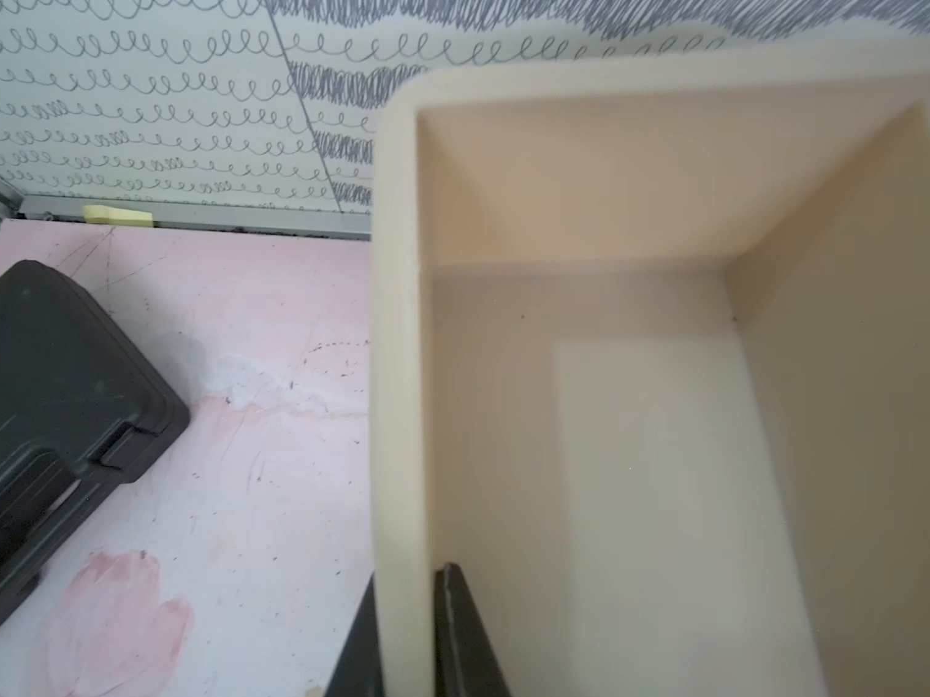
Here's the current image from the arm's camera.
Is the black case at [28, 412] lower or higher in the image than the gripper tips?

higher

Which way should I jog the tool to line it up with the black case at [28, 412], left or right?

left

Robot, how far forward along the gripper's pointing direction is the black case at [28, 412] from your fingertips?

18.9 cm

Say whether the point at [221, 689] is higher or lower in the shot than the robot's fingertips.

lower

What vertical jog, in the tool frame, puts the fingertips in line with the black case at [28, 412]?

8.0 cm down

